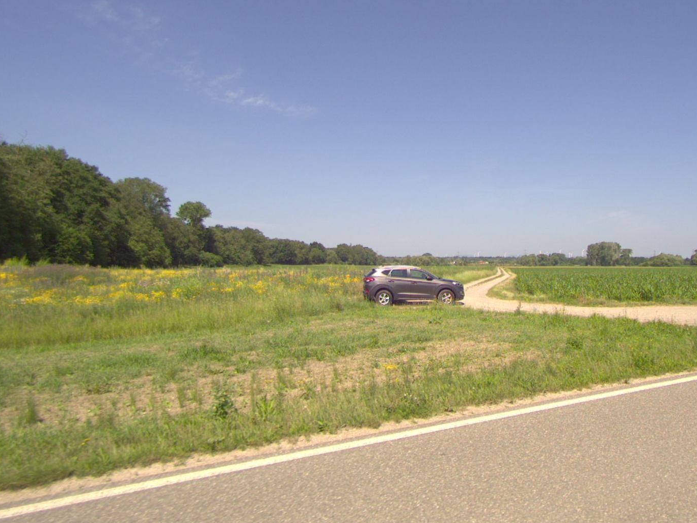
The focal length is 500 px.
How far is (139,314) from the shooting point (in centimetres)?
1556

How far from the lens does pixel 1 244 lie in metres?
74.9

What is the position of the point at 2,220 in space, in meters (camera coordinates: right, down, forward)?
(-46.68, -5.40, 72.17)

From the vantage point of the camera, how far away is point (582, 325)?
13.0 m

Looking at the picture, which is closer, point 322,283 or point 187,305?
point 187,305

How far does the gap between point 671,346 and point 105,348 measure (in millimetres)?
11289

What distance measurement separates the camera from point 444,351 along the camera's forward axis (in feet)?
34.1

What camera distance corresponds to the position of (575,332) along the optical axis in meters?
11.7

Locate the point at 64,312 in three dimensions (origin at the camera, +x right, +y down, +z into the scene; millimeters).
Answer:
(-7992, 1371, 14988)

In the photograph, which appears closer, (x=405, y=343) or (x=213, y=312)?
(x=405, y=343)

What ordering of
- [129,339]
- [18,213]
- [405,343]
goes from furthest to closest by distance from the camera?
[18,213] → [129,339] → [405,343]

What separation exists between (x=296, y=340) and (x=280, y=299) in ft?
19.1

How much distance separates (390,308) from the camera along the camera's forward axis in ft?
60.7

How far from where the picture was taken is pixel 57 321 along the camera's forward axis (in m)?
14.3

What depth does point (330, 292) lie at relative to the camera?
782 inches

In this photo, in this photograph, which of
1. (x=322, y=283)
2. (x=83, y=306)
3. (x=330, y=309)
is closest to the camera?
(x=83, y=306)

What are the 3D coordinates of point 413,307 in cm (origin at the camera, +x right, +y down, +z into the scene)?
(245, 163, 1856)

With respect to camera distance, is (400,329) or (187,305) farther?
(187,305)

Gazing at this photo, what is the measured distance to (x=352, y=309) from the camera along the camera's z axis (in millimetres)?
17923

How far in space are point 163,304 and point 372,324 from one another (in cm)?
687

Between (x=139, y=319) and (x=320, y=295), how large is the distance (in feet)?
22.6

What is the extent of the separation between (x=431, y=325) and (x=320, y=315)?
14.5 ft

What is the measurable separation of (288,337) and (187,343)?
8.23 ft
